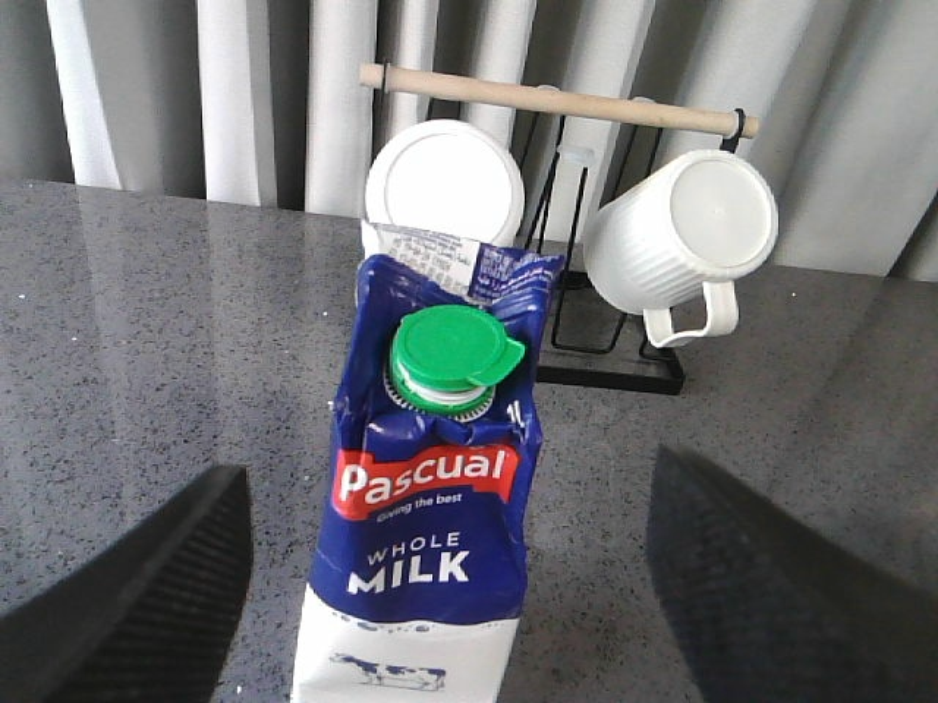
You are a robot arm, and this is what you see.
| the green cap grasp width | 31 mm |
| spatial distance the cup located at 695,227 to the green cap located at 450,350 | 248 mm |
| the cup located at 695,227 span across | 114 mm |
| farther object (the green cap | the cup located at 695,227) | the cup |
